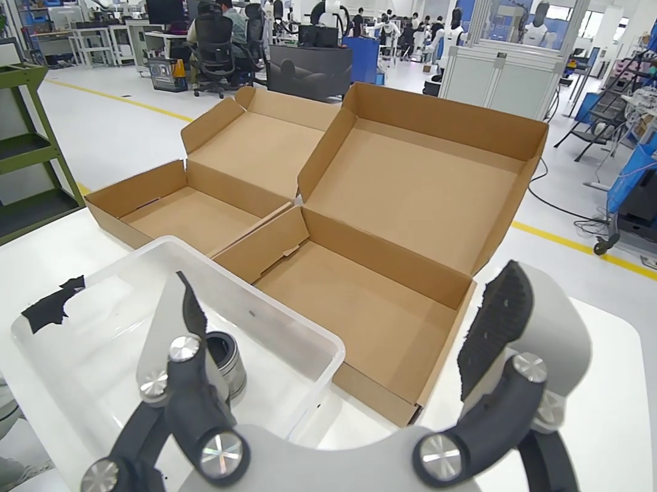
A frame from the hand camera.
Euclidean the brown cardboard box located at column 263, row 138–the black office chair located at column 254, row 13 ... 394 cm.
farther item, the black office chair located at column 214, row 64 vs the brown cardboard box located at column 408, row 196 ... The black office chair.
